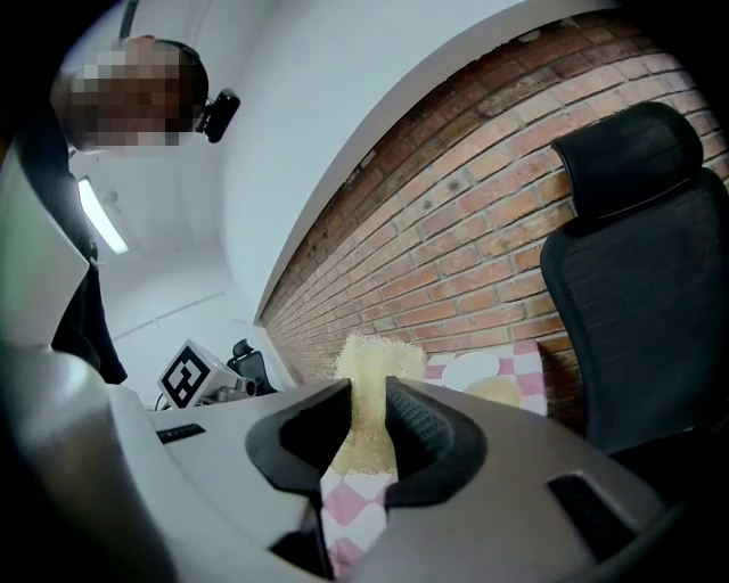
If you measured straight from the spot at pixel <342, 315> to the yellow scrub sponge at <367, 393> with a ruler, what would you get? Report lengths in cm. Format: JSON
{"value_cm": 81.3}
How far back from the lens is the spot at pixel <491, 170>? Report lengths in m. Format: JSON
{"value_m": 0.307}
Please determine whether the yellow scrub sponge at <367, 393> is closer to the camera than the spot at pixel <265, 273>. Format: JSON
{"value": true}
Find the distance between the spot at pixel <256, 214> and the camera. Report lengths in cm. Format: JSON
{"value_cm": 94.6}
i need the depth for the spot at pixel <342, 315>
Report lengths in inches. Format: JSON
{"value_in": 35.9}
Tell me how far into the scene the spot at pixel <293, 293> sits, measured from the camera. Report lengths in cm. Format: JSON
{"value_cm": 126.6}
